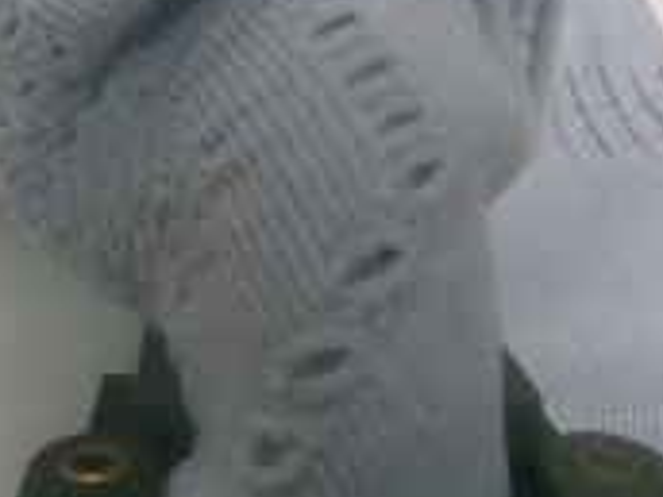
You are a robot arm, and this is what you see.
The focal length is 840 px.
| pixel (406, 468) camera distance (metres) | 0.07 |
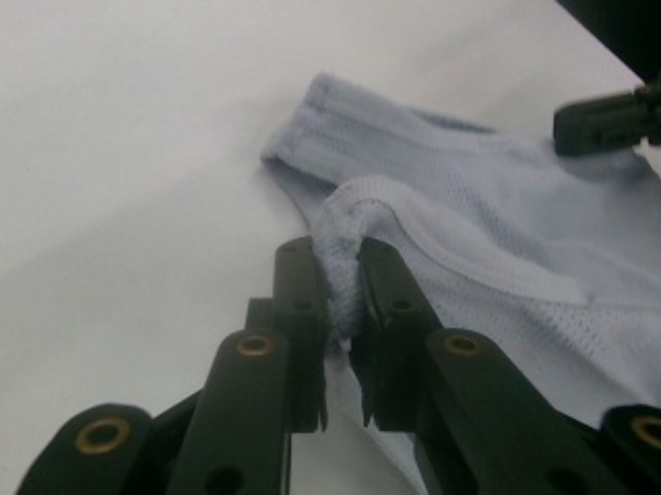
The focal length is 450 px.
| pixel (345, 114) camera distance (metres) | 0.20 |
